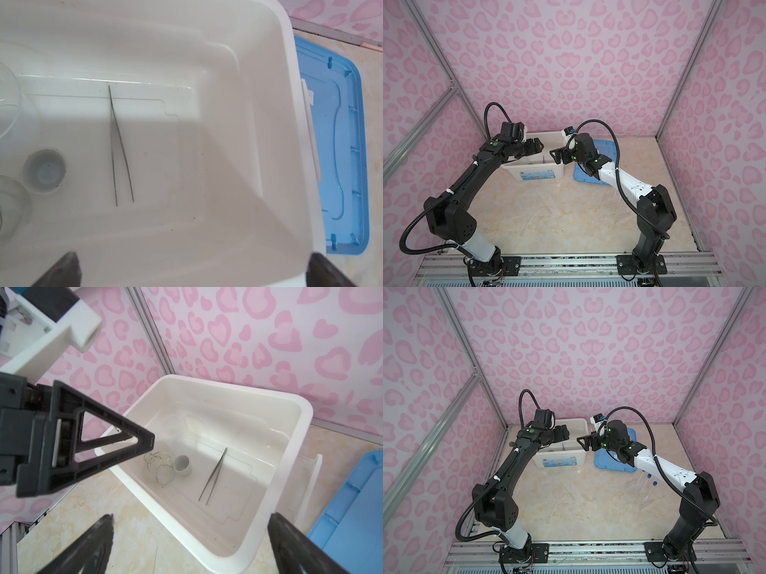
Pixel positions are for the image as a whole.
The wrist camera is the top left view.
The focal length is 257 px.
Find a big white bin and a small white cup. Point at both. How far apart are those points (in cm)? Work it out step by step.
Big white bin: pixel (282, 130), depth ≈ 24.3 cm
Small white cup: pixel (44, 170), depth ≈ 26.5 cm
Offset in the image plane ≈ 24.0 cm
Depth offset = 26.5 − 24.3 = 2.2 cm
Distance = √(offset in the image plane² + depth offset²) = √(24.0² + 2.2²) = 24.1 cm
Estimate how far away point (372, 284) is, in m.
0.43
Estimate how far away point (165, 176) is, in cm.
33.9
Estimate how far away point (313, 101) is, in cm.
46.4
